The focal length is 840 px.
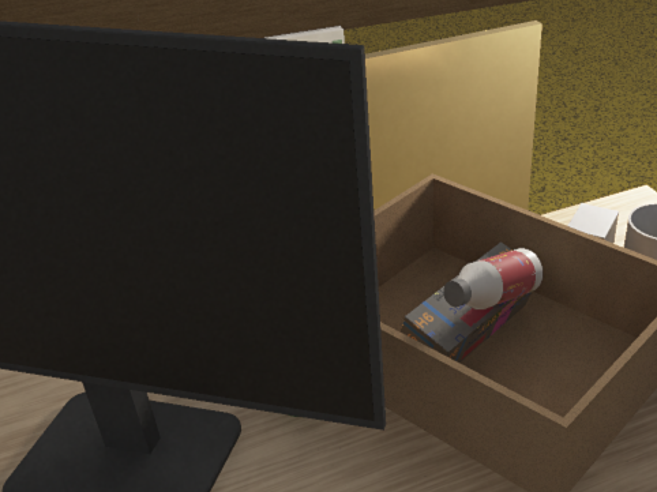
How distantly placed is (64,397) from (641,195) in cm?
90.4

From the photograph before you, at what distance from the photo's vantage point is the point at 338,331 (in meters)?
0.726

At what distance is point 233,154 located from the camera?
0.654 m

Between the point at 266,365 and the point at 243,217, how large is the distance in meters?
0.163

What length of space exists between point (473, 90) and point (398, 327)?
25.42 inches

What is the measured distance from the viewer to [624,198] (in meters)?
1.305

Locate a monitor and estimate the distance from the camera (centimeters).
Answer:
(124, 239), 74.0 centimeters

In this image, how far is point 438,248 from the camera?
1.222 meters

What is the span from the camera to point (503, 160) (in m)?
1.670

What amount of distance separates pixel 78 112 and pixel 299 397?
0.317 metres

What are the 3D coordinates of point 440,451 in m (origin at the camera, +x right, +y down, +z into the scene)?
(0.124, 0.228, 0.906)

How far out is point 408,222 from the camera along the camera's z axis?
1156 millimetres

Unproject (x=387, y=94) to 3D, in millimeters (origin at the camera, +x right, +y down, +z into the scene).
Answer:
(107, -269, 1502)

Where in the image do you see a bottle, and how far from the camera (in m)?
(495,280), 0.928 m

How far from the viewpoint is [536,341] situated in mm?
1038

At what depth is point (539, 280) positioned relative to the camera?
0.988 metres
